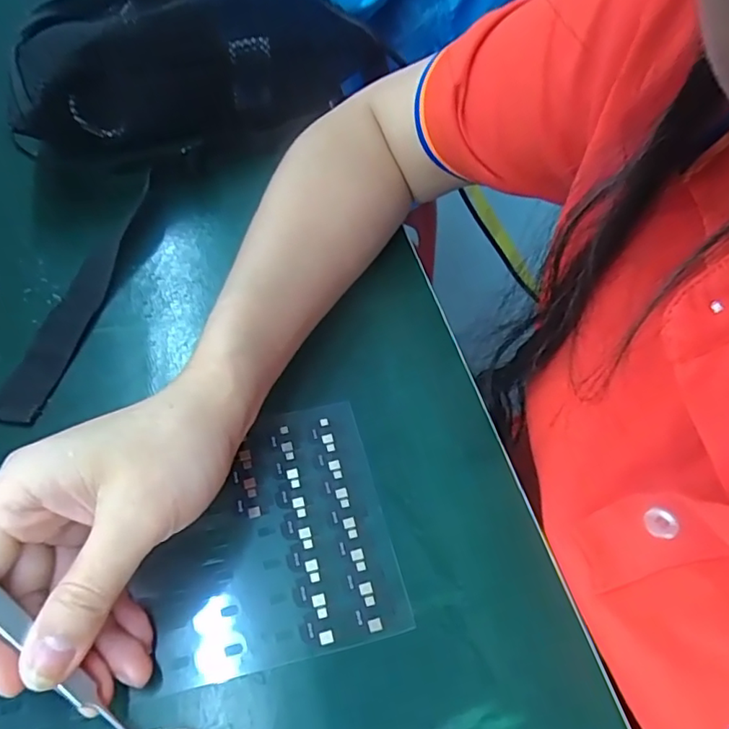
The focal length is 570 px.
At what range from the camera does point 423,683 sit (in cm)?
22.9

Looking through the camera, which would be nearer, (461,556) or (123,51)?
(461,556)

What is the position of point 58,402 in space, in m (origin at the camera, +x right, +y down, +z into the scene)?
(-0.154, 0.019, 0.283)

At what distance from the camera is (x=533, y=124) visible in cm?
25.9

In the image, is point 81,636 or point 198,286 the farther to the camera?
point 198,286

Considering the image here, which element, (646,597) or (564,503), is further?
(564,503)

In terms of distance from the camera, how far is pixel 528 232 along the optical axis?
38.5cm

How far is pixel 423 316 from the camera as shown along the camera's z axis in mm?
343

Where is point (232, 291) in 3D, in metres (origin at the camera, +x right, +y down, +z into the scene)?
(-0.063, -0.034, 0.267)

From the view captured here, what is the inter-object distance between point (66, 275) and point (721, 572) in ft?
1.160

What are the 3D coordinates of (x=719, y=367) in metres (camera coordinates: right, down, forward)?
(0.110, 0.001, 0.180)

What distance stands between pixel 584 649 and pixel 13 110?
1.343 ft

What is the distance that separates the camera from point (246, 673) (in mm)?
225

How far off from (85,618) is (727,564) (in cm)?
21.7

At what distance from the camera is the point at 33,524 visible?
19.4cm

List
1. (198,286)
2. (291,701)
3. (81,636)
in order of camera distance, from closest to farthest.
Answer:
(81,636) → (291,701) → (198,286)

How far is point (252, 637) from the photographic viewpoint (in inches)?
9.15

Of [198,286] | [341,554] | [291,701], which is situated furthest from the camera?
[198,286]

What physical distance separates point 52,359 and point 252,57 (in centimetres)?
25.9

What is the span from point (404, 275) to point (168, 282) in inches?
5.67

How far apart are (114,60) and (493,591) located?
39.0 centimetres

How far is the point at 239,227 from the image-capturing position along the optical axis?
37.9 cm

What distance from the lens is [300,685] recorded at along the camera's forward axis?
225 millimetres
